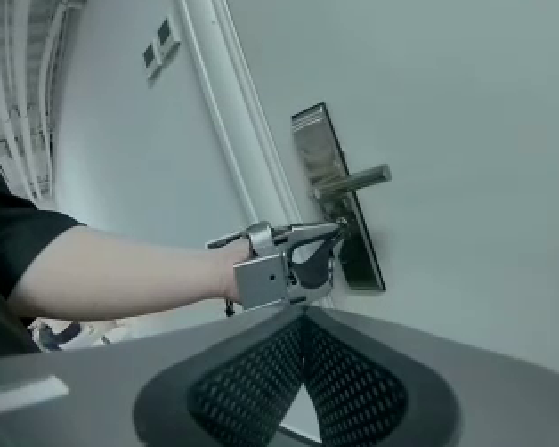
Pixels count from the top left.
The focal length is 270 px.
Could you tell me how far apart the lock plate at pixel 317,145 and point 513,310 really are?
40.2 centimeters
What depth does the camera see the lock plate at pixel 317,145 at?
41.5 centimeters
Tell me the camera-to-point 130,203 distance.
111.6 centimeters
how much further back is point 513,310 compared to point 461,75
6.6 centimeters
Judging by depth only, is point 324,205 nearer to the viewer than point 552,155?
no
